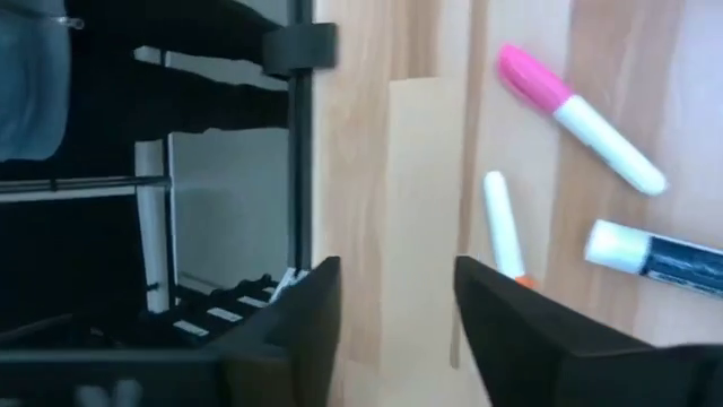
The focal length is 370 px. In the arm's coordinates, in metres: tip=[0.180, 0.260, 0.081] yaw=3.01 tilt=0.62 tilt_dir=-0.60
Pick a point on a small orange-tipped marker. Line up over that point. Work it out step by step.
Small orange-tipped marker: pixel (504, 226)
Where the gripper would land: (479, 227)
Error right in the picture ≈ 0.012 m
Error up in the picture ≈ 0.002 m
Picture right, in the arm's axes = (cos(yaw), sin(yaw)) = (cos(3.01), sin(3.01)) = (-0.991, 0.131)
Picture up, in the arm's axes = (-sin(yaw), cos(yaw)) = (-0.131, -0.991)
Move = error right · picture right + error up · picture up = 0.012 · (-0.991, 0.131) + 0.002 · (-0.131, -0.991) = (-0.012, 0.000) m
Goal = tip + move = (0.180, 0.260) + (-0.012, 0.000) = (0.168, 0.260) m
Length of the move = √((-0.012)² + 0.000²) = 0.012 m
Lined up to begin with (within 0.02 m)? 0.012 < 0.02, so yes
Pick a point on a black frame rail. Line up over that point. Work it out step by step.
Black frame rail: pixel (301, 170)
Where the gripper would land: (479, 227)
Error right in the picture ≈ -0.116 m
Error up in the picture ≈ 0.028 m
Picture right, in the arm's axes = (cos(yaw), sin(yaw)) = (cos(3.01), sin(3.01)) = (-0.991, 0.131)
Picture up, in the arm's axes = (-sin(yaw), cos(yaw)) = (-0.131, -0.991)
Move = error right · picture right + error up · picture up = -0.116 · (-0.991, 0.131) + 0.028 · (-0.131, -0.991) = (0.111, -0.043) m
Goal = tip + move = (0.180, 0.260) + (0.111, -0.043) = (0.291, 0.217) m
Length of the move = √(0.111² + (-0.043)²) = 0.119 m
Lined up to begin with (within 0.02 m)? 0.119 ≥ 0.02, so no
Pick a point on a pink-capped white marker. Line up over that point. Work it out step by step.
Pink-capped white marker: pixel (582, 119)
Where the gripper would land: (479, 227)
Error right in the picture ≈ 0.043 m
Error up in the picture ≈ 0.050 m
Picture right, in the arm's axes = (cos(yaw), sin(yaw)) = (cos(3.01), sin(3.01)) = (-0.991, 0.131)
Picture up, in the arm's axes = (-sin(yaw), cos(yaw)) = (-0.131, -0.991)
Move = error right · picture right + error up · picture up = 0.043 · (-0.991, 0.131) + 0.050 · (-0.131, -0.991) = (-0.049, -0.044) m
Goal = tip + move = (0.180, 0.260) + (-0.049, -0.044) = (0.131, 0.216) m
Length of the move = √((-0.049)² + (-0.044)²) = 0.066 m
Lined up to begin with (within 0.02 m)? 0.066 ≥ 0.02, so no
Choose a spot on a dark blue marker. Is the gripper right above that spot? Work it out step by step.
Dark blue marker: pixel (662, 259)
Where the gripper would land: (479, 227)
Error right in the picture ≈ 0.072 m
Error up in the picture ≈ -0.005 m
Picture right, in the arm's axes = (cos(yaw), sin(yaw)) = (cos(3.01), sin(3.01)) = (-0.991, 0.131)
Picture up, in the arm's axes = (-sin(yaw), cos(yaw)) = (-0.131, -0.991)
Move = error right · picture right + error up · picture up = 0.072 · (-0.991, 0.131) + (-0.005) · (-0.131, -0.991) = (-0.071, 0.014) m
Goal = tip + move = (0.180, 0.260) + (-0.071, 0.014) = (0.109, 0.274) m
Length of the move = √((-0.071)² + 0.014²) = 0.072 m
Lined up (within 0.02 m)? 0.072 ≥ 0.02, so no
